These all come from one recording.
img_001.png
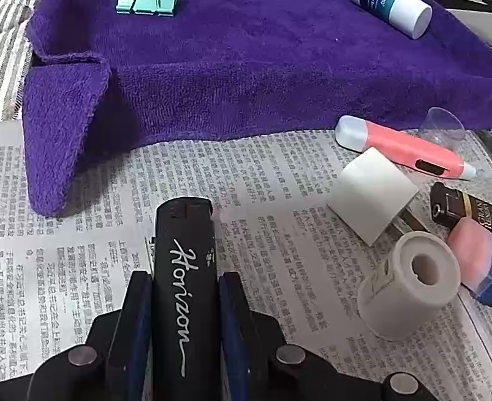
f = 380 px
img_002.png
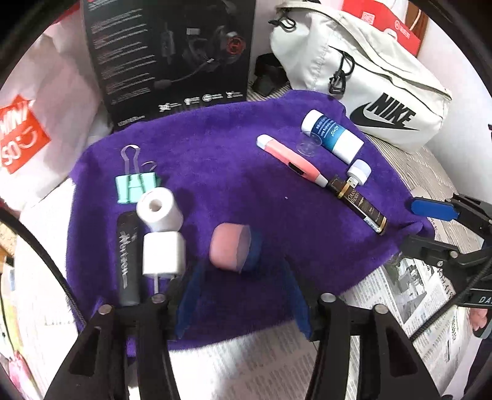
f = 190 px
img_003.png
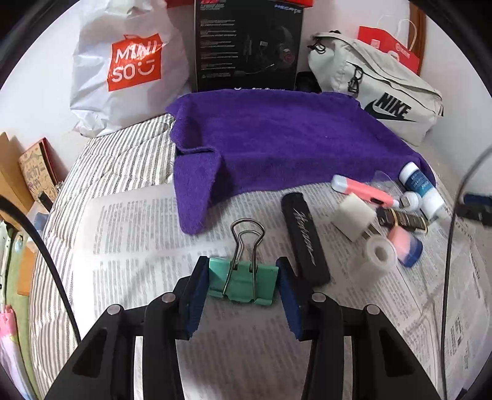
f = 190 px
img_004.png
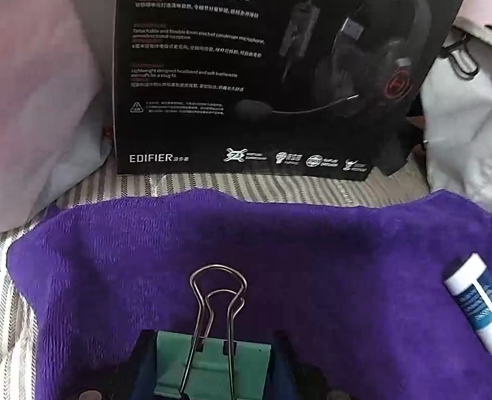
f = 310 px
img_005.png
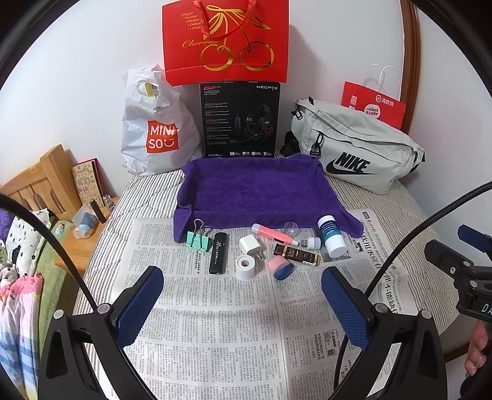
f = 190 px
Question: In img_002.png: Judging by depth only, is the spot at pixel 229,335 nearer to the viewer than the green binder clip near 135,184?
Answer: yes

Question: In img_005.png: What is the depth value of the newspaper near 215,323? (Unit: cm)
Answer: 22.6 centimeters

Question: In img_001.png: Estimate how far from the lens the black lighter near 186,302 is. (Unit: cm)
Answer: 11.1 centimeters

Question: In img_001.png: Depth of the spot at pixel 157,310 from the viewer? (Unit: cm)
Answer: 11.0 centimeters

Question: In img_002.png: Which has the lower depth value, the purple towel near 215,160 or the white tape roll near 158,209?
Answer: the white tape roll

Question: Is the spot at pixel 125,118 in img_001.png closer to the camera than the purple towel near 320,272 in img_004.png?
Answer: yes

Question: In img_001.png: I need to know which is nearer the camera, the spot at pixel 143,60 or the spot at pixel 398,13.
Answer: the spot at pixel 143,60

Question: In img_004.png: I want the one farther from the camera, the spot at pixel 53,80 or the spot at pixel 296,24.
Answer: the spot at pixel 296,24

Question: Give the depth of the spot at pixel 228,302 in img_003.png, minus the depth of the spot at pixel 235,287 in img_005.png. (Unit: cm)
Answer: -16.0 centimeters

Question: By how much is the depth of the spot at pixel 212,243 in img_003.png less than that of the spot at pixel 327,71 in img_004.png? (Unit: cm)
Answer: 4.4 centimeters

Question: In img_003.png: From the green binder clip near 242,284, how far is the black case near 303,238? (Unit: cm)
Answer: 5.5 centimeters

